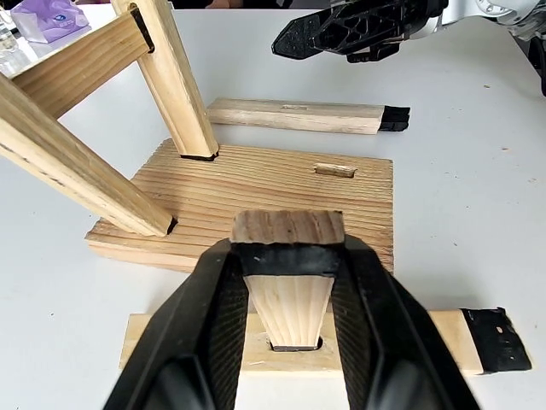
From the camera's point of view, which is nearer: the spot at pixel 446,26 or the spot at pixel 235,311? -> spot at pixel 235,311
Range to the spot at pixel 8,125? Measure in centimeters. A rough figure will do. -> 11
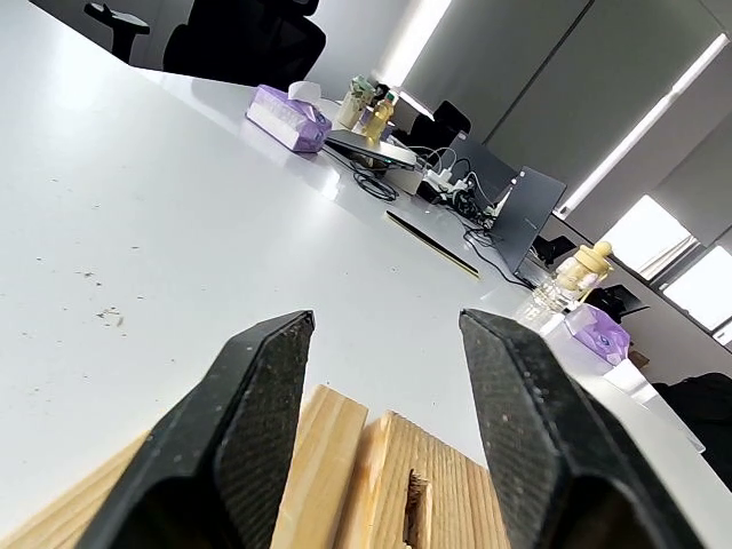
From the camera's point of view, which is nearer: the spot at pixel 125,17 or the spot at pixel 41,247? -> spot at pixel 41,247
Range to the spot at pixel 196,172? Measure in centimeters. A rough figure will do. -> 33
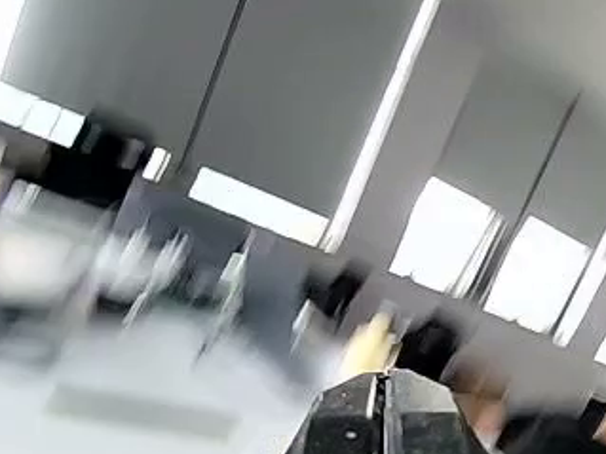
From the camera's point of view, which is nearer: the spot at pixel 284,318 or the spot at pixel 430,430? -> spot at pixel 430,430
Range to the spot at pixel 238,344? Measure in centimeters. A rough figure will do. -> 119
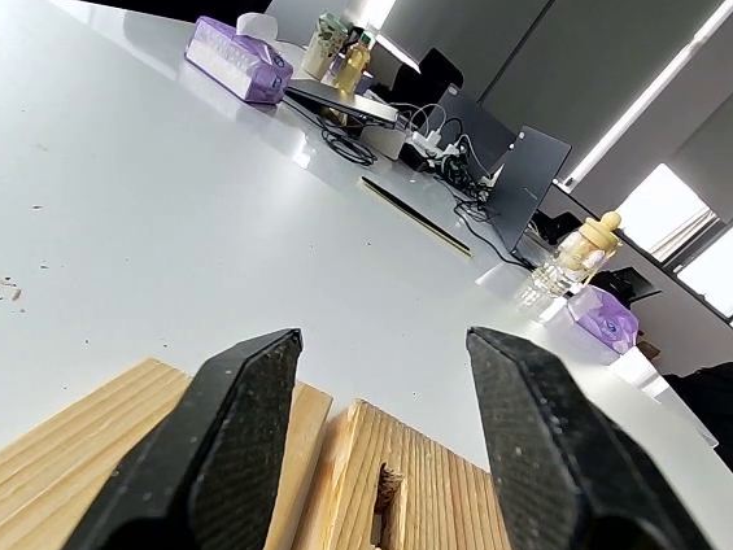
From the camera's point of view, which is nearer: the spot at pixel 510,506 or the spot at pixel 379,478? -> spot at pixel 510,506
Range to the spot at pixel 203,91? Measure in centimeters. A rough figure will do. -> 50
